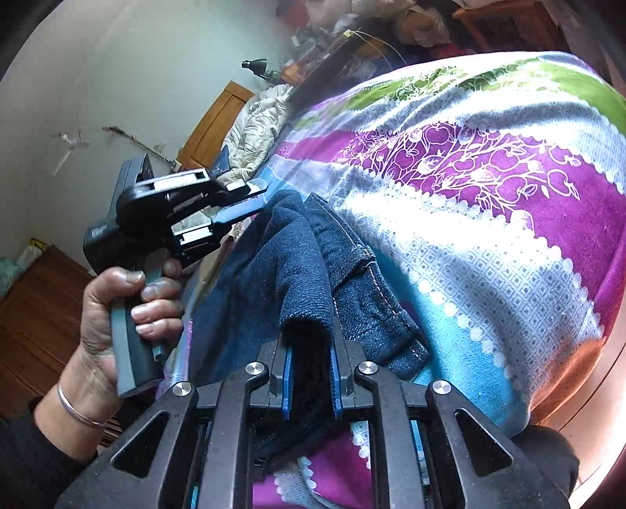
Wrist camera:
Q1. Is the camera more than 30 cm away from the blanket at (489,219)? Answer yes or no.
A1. no

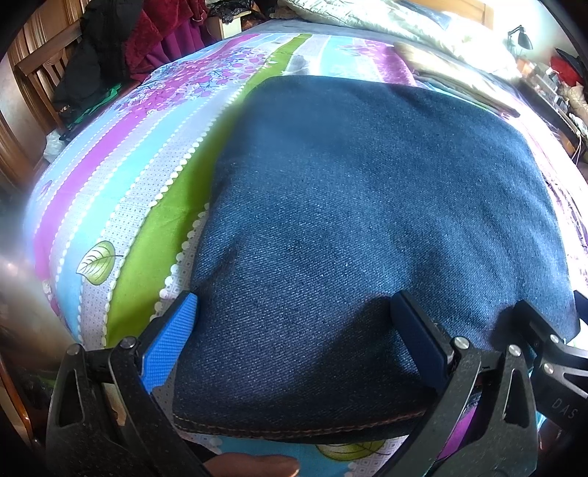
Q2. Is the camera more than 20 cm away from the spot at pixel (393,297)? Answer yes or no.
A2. no

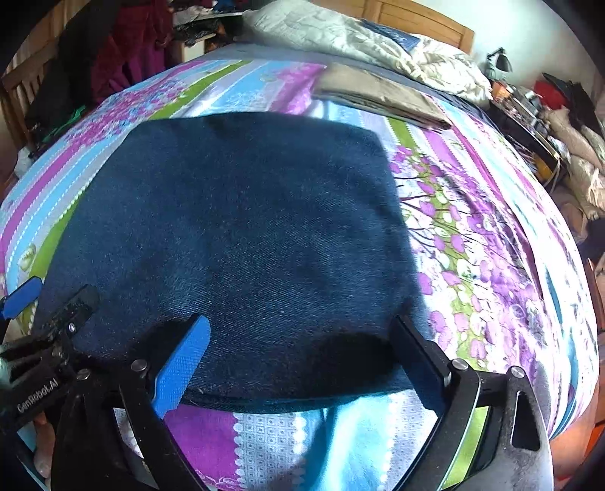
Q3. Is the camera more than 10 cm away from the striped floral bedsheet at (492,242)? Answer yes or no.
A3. yes

